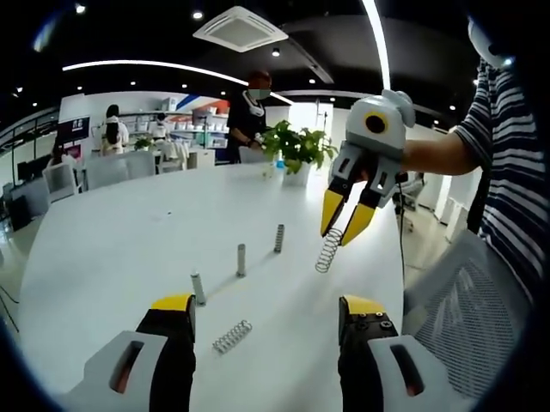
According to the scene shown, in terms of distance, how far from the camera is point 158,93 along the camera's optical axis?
11.299 ft

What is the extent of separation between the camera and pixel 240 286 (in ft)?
0.84

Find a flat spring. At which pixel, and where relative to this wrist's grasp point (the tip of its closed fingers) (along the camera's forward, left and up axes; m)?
(231, 336), offset (0.056, 0.050, -0.085)

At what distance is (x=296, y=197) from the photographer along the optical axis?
0.70 m

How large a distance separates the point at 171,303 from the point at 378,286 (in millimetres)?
319

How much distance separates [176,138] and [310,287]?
4.87m

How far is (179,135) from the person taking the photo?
3942 millimetres

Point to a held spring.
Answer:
(328,251)

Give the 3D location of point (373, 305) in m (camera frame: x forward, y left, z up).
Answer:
(0.082, -0.058, -0.053)

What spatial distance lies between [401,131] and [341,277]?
0.820ft

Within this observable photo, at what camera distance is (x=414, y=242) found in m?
2.26

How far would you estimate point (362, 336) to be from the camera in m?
0.06

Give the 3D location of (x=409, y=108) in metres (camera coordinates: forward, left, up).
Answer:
(0.136, -0.157, 0.119)

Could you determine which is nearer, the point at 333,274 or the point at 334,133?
the point at 333,274

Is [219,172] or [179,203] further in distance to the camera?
[219,172]

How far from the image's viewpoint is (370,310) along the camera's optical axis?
79 mm

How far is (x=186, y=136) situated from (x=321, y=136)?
14.365 feet

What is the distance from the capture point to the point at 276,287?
26.3cm
